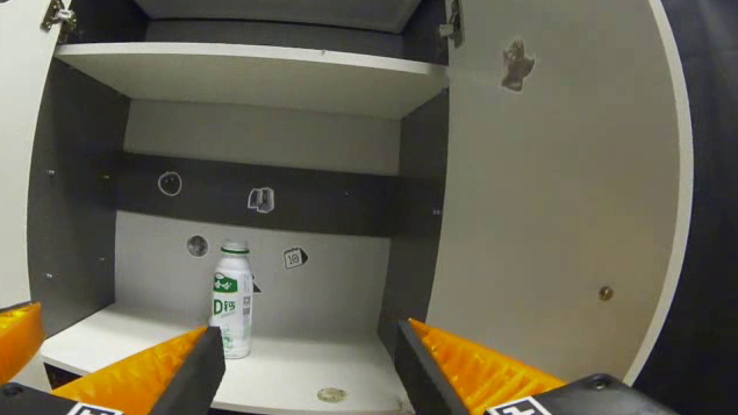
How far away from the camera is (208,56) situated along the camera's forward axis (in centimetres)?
33.5

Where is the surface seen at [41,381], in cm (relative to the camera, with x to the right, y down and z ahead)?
(-40.3, 29.2, 28.9)

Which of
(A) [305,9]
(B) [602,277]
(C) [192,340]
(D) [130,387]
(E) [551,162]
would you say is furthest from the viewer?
(A) [305,9]

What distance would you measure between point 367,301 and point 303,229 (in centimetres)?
19.0

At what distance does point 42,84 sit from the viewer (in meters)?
0.272

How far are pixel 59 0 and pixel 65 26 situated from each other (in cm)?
4.3

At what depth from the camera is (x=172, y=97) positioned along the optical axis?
0.514 meters

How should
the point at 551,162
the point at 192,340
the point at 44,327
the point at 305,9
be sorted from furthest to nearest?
the point at 305,9 → the point at 44,327 → the point at 551,162 → the point at 192,340

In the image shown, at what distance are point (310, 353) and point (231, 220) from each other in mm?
284

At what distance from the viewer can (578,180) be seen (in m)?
0.188

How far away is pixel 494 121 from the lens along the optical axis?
282 mm

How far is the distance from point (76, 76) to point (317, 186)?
426 millimetres

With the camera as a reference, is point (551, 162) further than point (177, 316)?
No

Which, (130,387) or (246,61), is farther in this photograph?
(246,61)

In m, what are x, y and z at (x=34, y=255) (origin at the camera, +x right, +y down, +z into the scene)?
(-0.400, 0.087, 0.314)

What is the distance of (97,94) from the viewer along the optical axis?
41.3 cm

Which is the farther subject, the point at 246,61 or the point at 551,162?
the point at 246,61

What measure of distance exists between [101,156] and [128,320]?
31.9cm

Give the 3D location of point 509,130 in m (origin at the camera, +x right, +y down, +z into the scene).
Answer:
(0.108, -0.061, 0.260)

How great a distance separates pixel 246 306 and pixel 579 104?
471 mm

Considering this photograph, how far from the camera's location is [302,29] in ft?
1.923

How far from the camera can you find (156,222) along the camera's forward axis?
56.1 cm

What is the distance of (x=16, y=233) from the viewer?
0.892ft
